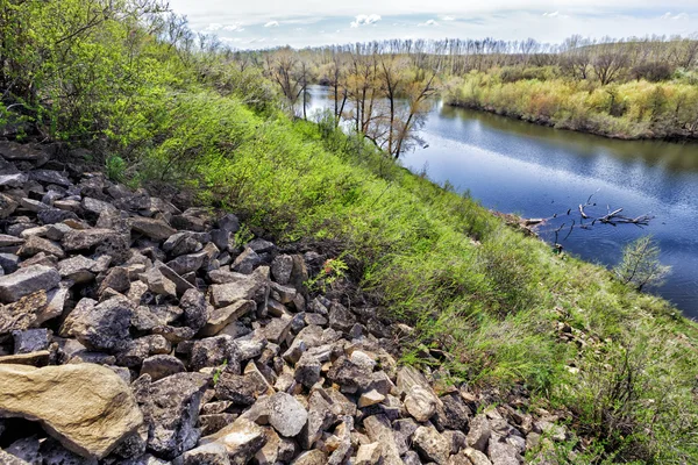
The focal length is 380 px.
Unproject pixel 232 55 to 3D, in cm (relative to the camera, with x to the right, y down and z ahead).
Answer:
(-438, -664, 1422)

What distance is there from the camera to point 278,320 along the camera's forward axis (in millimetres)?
2664

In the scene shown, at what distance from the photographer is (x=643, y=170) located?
2625 cm

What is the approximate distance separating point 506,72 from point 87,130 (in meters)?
69.4

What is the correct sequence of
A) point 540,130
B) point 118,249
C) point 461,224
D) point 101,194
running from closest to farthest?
point 118,249 → point 101,194 → point 461,224 → point 540,130

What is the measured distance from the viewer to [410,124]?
1001 inches

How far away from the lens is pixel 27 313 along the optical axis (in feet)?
5.67

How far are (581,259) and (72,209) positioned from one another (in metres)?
17.2

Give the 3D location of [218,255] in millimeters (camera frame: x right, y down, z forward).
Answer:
(-1038, 180, 3012)

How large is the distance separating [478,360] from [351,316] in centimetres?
121

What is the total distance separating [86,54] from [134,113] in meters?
0.58

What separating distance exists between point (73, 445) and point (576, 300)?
8.37m

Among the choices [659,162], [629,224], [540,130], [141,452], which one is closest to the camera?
[141,452]

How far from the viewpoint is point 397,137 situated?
79.0 ft

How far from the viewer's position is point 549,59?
2950 inches

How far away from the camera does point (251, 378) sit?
2053 mm

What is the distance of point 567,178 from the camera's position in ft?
80.0

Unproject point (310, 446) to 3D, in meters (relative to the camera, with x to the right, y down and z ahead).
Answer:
(-0.19, 1.07, 1.90)

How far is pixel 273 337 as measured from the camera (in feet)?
8.17

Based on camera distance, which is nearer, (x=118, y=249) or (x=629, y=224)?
(x=118, y=249)

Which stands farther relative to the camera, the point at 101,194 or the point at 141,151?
the point at 141,151

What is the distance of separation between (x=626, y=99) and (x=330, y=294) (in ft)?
160

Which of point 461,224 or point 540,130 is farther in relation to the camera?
point 540,130
